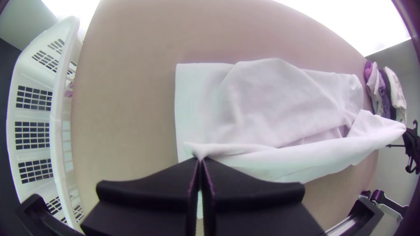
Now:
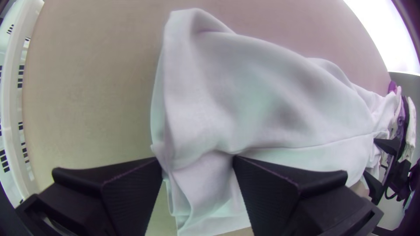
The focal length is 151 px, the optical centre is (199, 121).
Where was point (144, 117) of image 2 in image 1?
[170, 102]
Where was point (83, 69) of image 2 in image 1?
[132, 80]
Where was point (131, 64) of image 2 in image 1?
[161, 77]
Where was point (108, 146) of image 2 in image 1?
[149, 121]
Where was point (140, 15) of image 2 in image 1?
[162, 52]
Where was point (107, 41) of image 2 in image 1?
[146, 66]
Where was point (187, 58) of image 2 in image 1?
[189, 71]
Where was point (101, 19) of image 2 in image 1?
[140, 54]
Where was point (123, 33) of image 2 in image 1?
[154, 62]
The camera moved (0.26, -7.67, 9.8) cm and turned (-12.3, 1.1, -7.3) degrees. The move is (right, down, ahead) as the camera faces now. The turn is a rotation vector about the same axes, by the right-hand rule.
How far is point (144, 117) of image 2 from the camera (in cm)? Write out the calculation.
Match in image 1: (170, 102)
Lens distortion: small
Without the rotation = (170, 102) rotated by (12.3, -1.1, 7.3) degrees = (170, 64)
Parallax in y = 64 - 117 = -53 px
Pixels from centre = 64 - 121 = -57 px
Depth = (focal length * move down - pixels from centre * move ahead) / parallax = (151 * (-7.67) - (-57) * 9.8) / (-53) = (-1158.17 - (-558.6)) / (-53) = -599.57 / (-53) = 11.3 cm
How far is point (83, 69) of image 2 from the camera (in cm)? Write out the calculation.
Match in image 1: (132, 80)
Lens distortion: too large to triangulate
Depth ≈ 9.8 cm
